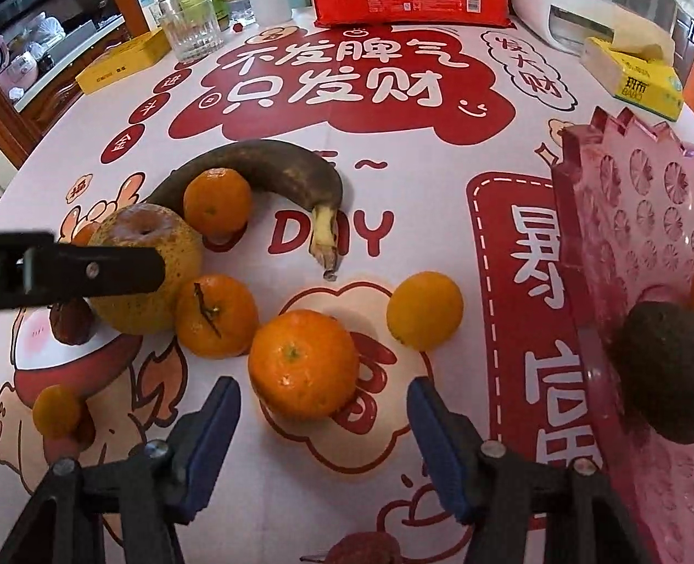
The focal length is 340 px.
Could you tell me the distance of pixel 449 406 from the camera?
13.8cm

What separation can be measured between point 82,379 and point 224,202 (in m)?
0.144

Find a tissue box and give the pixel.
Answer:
(634, 81)

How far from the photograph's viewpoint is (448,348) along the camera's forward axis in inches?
5.96

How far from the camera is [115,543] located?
10.6 centimetres

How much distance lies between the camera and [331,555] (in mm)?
97

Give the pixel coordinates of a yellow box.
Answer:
[124,59]

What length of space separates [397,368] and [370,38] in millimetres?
388

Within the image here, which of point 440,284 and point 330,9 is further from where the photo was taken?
point 330,9

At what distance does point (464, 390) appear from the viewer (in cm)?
14.1

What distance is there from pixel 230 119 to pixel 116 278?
219 mm

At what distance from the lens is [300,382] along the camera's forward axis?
118mm

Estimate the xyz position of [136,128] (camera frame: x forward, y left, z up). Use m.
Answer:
(0.290, 0.228, 0.173)

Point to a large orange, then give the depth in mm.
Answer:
(302, 364), 119 mm

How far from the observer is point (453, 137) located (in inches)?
8.86

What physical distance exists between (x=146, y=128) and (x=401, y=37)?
31.8cm

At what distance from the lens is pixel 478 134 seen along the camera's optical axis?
22.6 centimetres

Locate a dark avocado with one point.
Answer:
[673, 367]

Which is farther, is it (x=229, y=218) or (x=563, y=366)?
(x=229, y=218)

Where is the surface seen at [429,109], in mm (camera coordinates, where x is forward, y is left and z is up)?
(244, -69, 142)

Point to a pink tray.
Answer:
[651, 191]

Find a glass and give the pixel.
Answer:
(189,32)

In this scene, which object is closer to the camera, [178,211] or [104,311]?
[104,311]
